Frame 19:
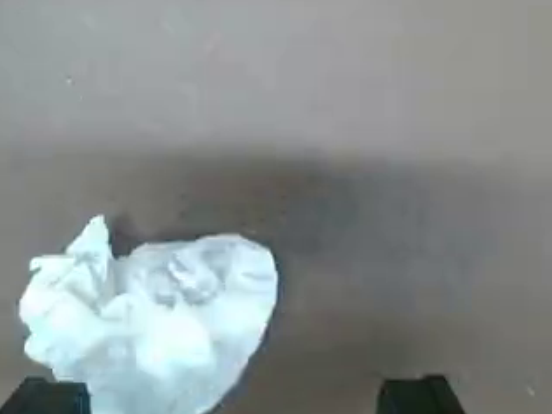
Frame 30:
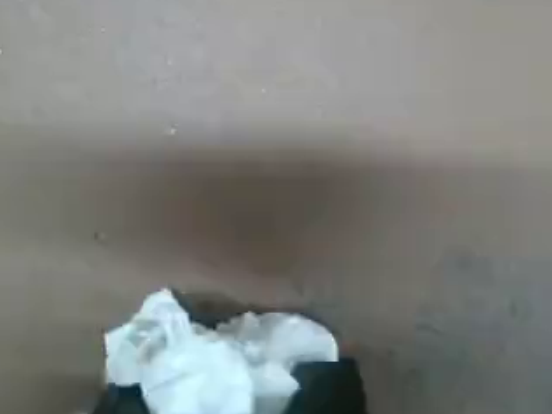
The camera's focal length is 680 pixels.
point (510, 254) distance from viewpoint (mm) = 182
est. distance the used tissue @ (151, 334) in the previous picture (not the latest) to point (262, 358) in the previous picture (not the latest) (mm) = 42
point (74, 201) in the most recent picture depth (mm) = 178
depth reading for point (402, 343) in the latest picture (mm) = 185
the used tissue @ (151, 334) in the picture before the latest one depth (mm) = 227
